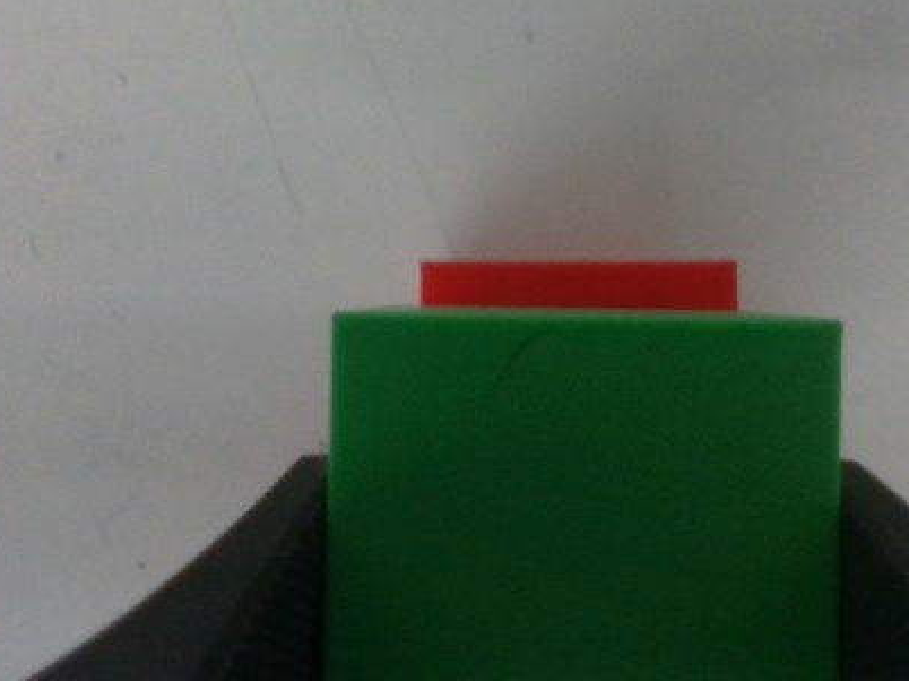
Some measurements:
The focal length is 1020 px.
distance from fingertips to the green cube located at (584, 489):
14 mm
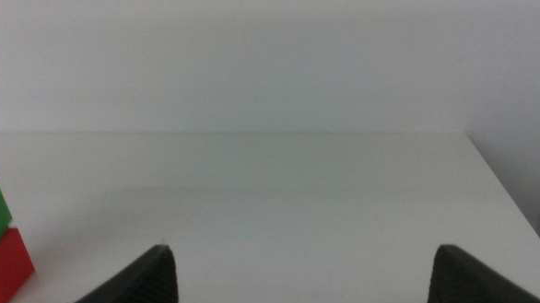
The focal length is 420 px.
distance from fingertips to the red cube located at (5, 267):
334 mm
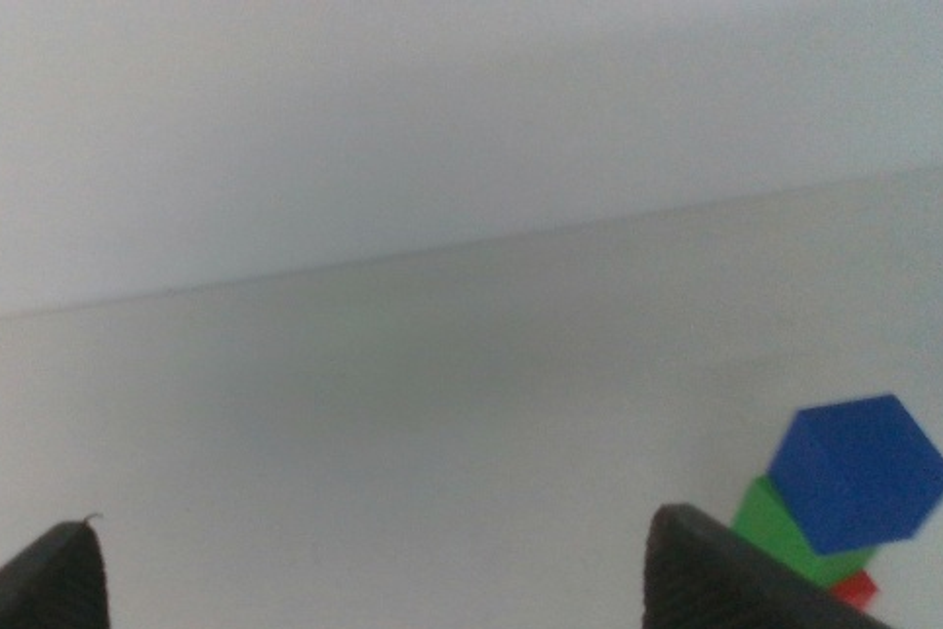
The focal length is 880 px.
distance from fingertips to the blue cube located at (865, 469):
357 mm
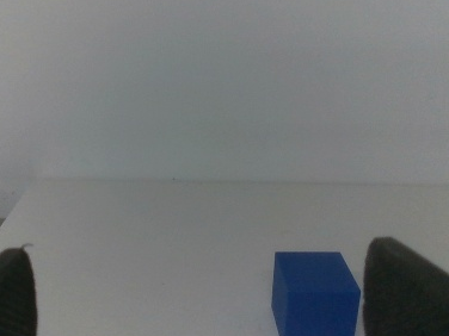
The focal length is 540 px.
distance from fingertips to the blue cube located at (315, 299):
273 mm
